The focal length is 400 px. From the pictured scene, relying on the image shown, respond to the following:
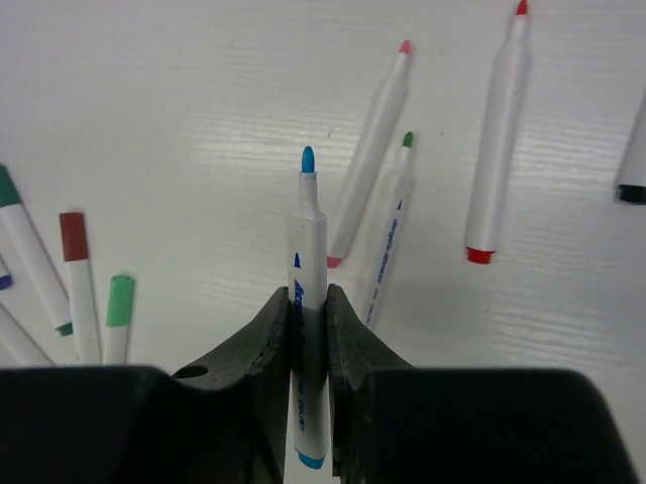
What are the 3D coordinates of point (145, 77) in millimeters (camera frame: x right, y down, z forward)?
(-100, -94, 222)

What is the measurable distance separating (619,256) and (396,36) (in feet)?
0.455

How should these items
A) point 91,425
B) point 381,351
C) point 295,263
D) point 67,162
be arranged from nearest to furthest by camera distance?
point 91,425, point 381,351, point 295,263, point 67,162

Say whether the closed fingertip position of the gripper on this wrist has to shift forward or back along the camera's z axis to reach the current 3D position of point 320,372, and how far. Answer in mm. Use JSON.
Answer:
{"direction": "back", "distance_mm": 23}

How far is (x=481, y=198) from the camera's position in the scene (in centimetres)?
18.0

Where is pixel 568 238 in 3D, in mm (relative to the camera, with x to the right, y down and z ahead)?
(108, -3, 174)

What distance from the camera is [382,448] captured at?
3.1 centimetres

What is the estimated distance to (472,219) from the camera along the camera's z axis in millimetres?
183

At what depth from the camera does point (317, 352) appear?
0.125 m

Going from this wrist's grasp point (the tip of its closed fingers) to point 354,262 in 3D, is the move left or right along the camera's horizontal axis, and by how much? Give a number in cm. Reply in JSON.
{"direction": "right", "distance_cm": 2.0}

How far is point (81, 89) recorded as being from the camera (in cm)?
23.5

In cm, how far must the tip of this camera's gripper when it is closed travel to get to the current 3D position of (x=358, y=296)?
6.0

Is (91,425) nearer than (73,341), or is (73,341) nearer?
(91,425)

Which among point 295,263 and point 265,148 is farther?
point 265,148

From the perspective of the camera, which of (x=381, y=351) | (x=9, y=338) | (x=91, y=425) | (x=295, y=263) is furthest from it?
(x=9, y=338)

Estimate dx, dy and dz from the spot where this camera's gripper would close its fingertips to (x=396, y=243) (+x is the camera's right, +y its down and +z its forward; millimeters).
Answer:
(40, -20, 47)

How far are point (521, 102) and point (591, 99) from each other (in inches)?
1.07

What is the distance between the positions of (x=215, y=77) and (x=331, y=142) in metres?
0.073

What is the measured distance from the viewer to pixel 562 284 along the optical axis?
177mm

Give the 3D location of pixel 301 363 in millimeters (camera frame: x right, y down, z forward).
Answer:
(-7, 37, 126)

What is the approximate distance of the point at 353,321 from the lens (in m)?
0.106

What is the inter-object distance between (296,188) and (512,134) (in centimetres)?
10.4

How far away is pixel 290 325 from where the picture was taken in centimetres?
11.7

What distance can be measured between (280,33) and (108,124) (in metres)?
0.116

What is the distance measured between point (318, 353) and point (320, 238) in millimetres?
37

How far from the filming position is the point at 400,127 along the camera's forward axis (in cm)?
18.8

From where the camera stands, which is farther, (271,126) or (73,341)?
(73,341)
